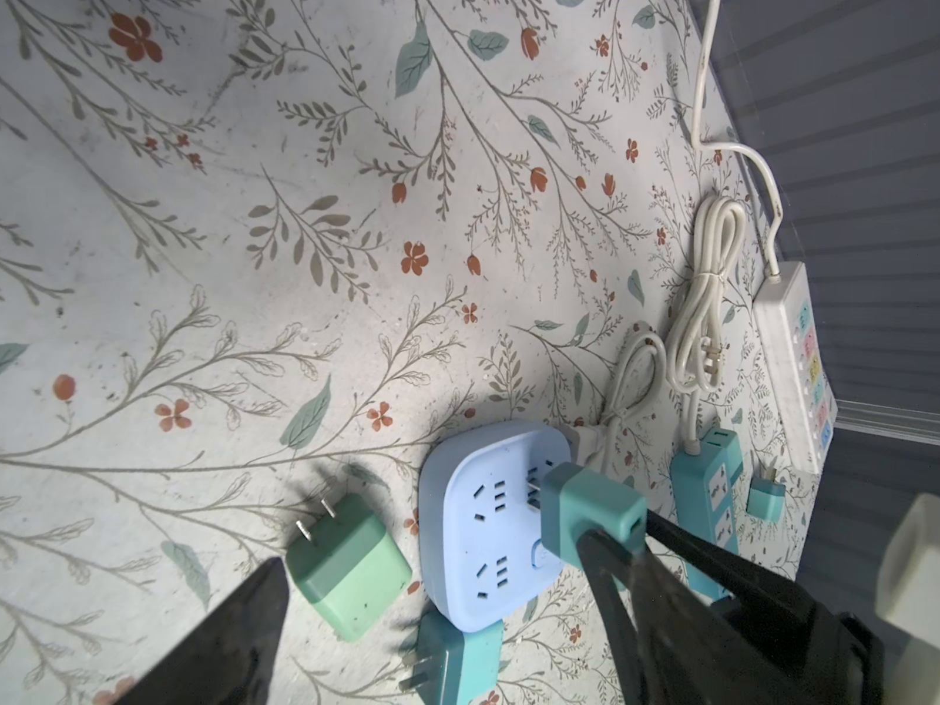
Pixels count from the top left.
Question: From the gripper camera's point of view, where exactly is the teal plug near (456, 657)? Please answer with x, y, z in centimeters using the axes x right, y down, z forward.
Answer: [-0.2, 15.4, 21.4]

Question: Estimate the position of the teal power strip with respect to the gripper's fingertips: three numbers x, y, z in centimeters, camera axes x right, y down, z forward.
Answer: [22.4, 5.5, 26.8]

